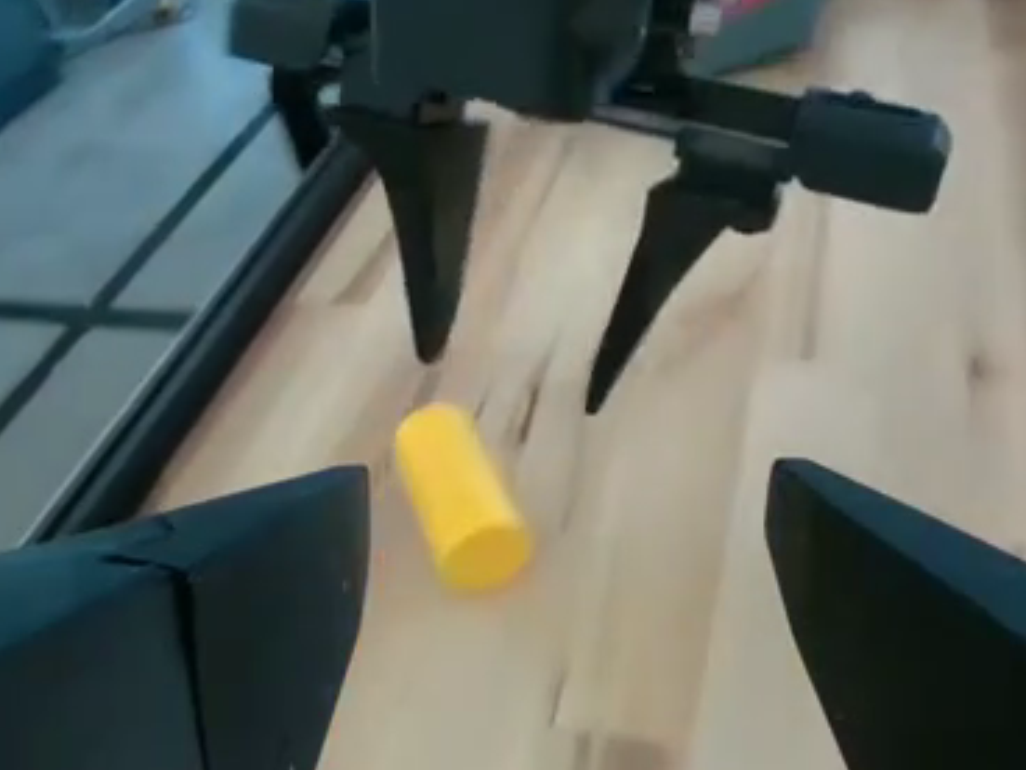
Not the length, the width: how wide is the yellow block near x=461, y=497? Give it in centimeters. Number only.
3.2

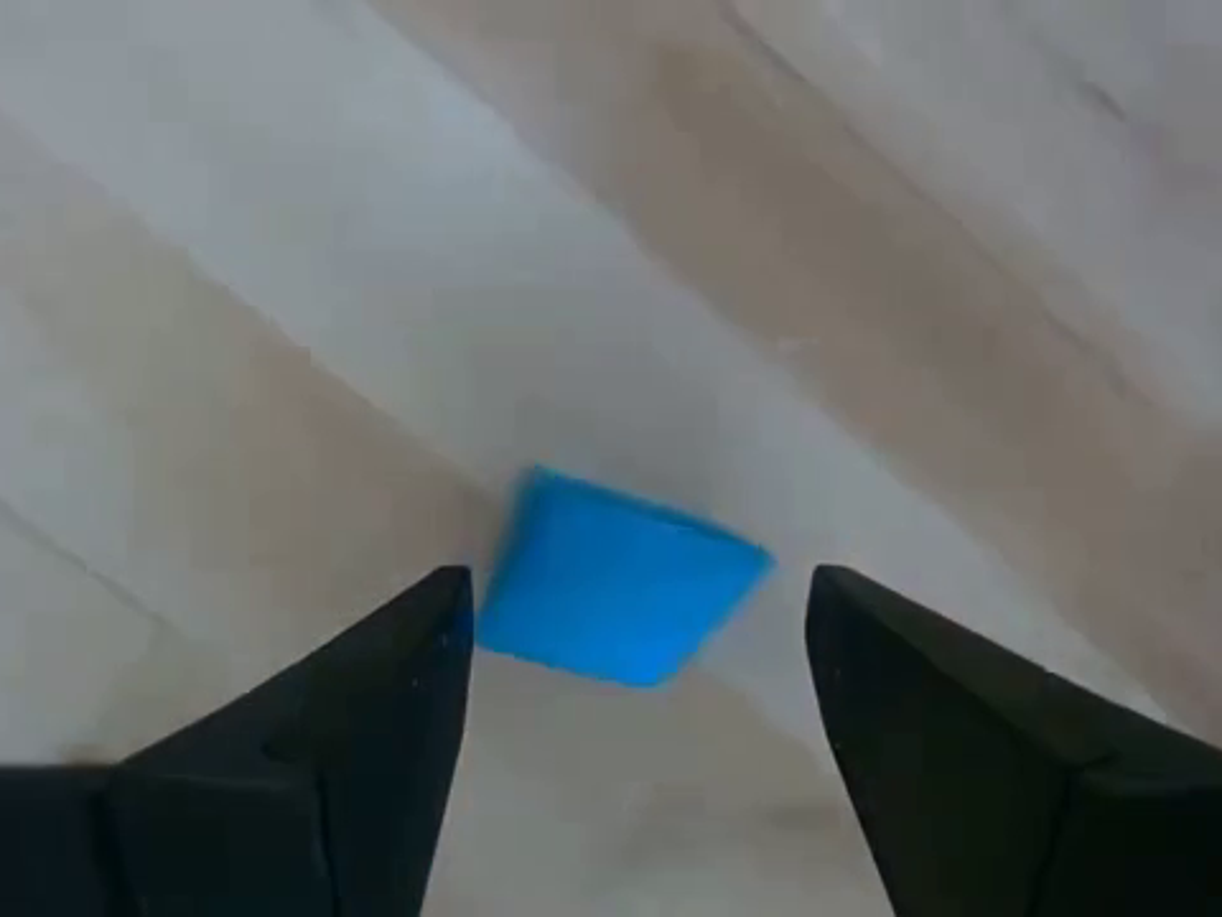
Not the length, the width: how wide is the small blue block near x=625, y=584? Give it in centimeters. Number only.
3.8

